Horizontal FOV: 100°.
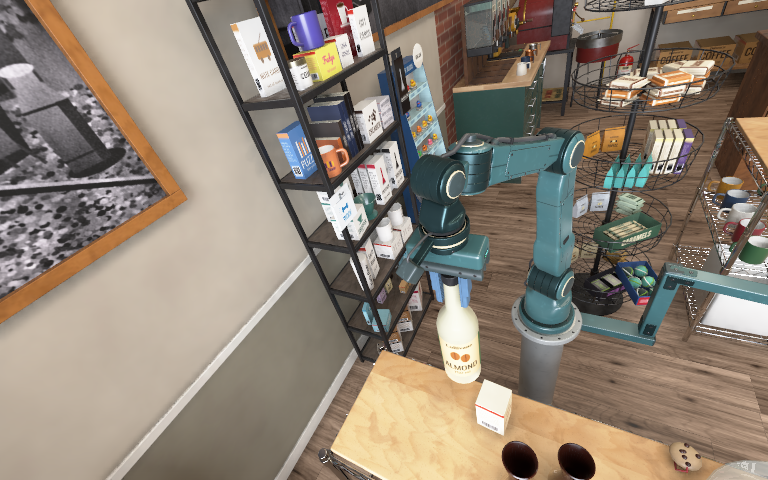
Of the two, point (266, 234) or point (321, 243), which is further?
point (321, 243)

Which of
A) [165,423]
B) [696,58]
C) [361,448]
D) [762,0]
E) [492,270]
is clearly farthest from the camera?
[696,58]

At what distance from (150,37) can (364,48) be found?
0.679 m

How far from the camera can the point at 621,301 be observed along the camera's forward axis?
6.178 ft

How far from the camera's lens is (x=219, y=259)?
1.113 metres

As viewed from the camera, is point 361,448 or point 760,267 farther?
point 760,267

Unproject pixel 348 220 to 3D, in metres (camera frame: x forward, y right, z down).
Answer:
(1.161, -0.127, -0.070)

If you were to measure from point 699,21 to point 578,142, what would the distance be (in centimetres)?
513.5

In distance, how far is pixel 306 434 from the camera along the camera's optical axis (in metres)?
1.646

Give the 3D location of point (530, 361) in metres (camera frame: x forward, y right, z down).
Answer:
(0.989, 0.447, 0.370)

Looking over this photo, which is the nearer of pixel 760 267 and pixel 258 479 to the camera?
pixel 258 479

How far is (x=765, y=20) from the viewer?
11.483 feet

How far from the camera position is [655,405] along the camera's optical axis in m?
1.462

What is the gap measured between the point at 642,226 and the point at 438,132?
120.3 cm

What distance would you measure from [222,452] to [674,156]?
2093 millimetres

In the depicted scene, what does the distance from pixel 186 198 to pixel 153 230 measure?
0.125 m

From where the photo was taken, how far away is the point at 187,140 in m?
0.972

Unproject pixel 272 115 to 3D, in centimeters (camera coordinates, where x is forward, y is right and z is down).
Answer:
(122.8, -42.2, -47.1)

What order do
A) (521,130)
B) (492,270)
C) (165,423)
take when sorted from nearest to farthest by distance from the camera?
(165,423) → (492,270) → (521,130)

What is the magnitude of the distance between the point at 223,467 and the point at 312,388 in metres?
0.500

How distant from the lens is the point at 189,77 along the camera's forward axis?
0.954m

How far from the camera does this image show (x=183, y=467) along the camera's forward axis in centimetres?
109.4

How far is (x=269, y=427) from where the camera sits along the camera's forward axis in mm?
1425
